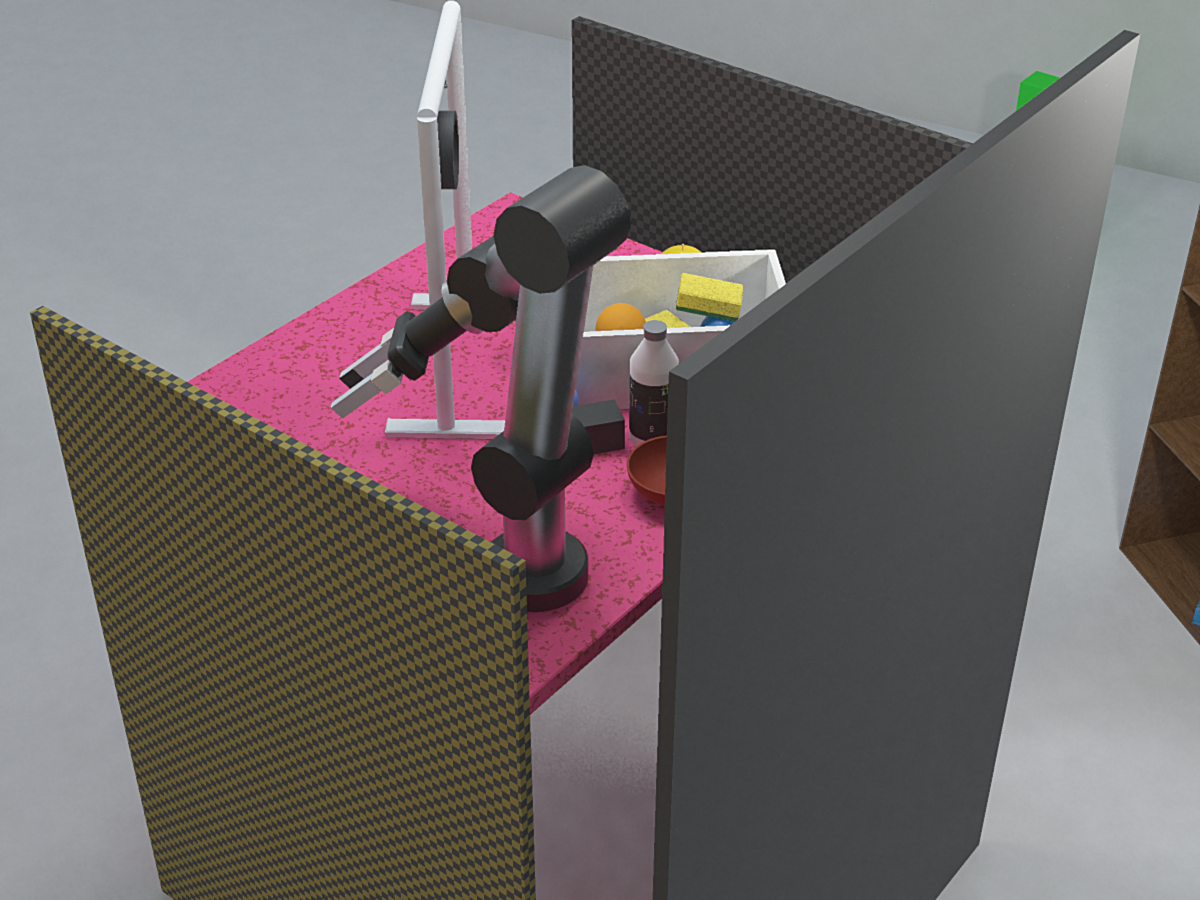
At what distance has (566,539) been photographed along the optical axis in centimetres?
211.2

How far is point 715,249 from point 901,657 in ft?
2.956

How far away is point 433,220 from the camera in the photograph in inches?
84.05

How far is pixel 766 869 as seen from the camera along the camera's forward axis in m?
2.132

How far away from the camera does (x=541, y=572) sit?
205.5cm

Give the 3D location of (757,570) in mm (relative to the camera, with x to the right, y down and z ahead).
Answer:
(158, 121, 1769)

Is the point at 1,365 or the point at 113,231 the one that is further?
the point at 113,231

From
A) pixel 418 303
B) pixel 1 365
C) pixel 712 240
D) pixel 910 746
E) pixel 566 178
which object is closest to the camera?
pixel 566 178

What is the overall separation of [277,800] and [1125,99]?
4.698 feet

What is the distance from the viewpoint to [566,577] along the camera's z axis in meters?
2.057

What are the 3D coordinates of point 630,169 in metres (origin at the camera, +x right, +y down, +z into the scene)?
(0.051, -0.465, 2.921)

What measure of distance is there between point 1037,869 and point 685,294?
46.61 inches

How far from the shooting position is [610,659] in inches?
129.25

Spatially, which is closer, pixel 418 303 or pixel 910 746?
pixel 910 746

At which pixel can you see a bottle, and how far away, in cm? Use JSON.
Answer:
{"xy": [650, 384], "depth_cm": 224.7}

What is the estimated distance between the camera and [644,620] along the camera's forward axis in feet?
11.052

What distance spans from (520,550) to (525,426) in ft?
0.602

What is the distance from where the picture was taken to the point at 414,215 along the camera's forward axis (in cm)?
461.1
